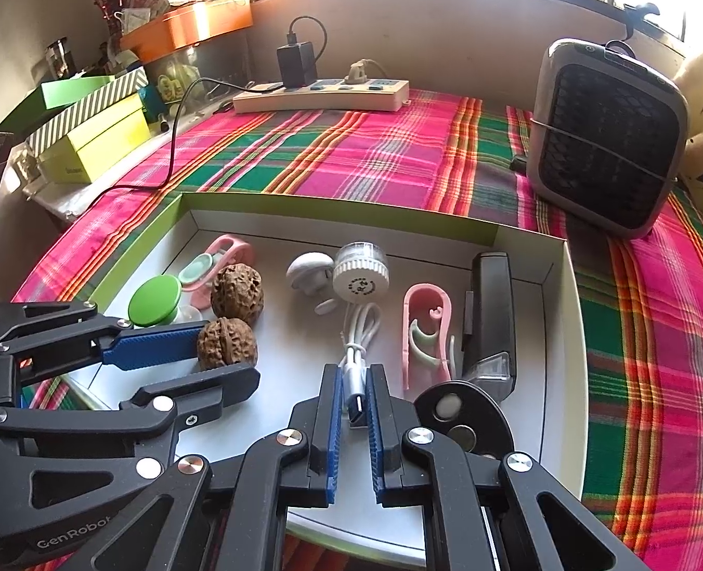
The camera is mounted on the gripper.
How far back from the lens is the pink clip located at (424, 333)?
Answer:
about 13.7cm
How far back from the lens is the point at (333, 41)?
Answer:
about 45.8cm
How far back from the lens is the point at (435, 172)?
Answer:
about 24.5cm
How far back from the lens is the point at (509, 148)?
Answer:
about 27.7cm
How far back from the lens is the point at (333, 239)?
Answer:
about 18.5cm
How far back from the lens is the point at (298, 86)?
Answer:
about 38.4cm
Distance of the point at (117, 463) from the lens?
Answer:
about 5.9cm
